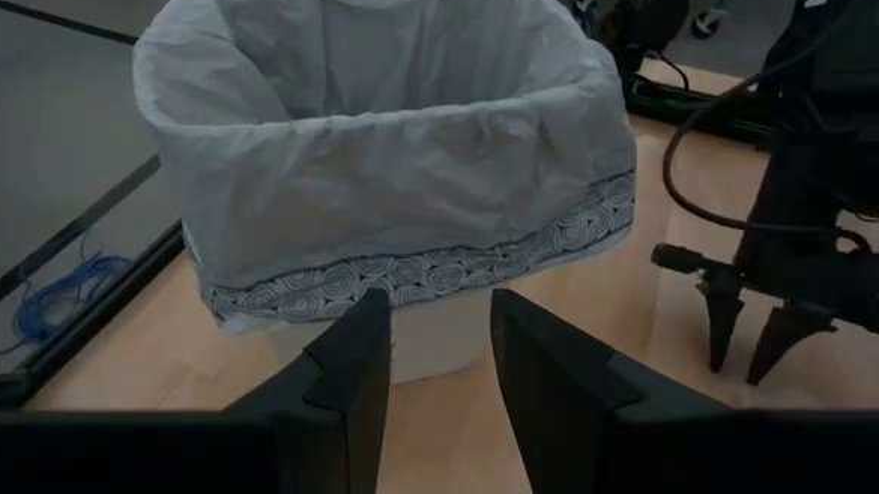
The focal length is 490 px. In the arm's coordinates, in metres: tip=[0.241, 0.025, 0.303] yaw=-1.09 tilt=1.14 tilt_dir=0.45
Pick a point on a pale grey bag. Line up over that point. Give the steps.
Pale grey bag: pixel (367, 119)
Where the gripper would land: below the image
Offset right in the image ~ -0.022 m
Offset up in the image ~ 0.109 m
Image right, in the arm's axes = (cos(yaw), sin(yaw)) = (cos(-1.09), sin(-1.09)) = (0.462, -0.887)
Image up, in the arm's axes = (-sin(yaw), cos(yaw)) = (0.887, 0.462)
Move = offset right * image right + offset up * image up = -0.022 * (0.462, -0.887) + 0.109 * (0.887, 0.462) = (0.087, 0.070) m
Target = tip + move = (0.241, 0.025) + (0.087, 0.070) = (0.328, 0.095) m
Distance to move = sqrt(0.087**2 + 0.070**2) = 0.112 m
Lined up to begin with (within 0.02 m)? 0.112 >= 0.02, so no
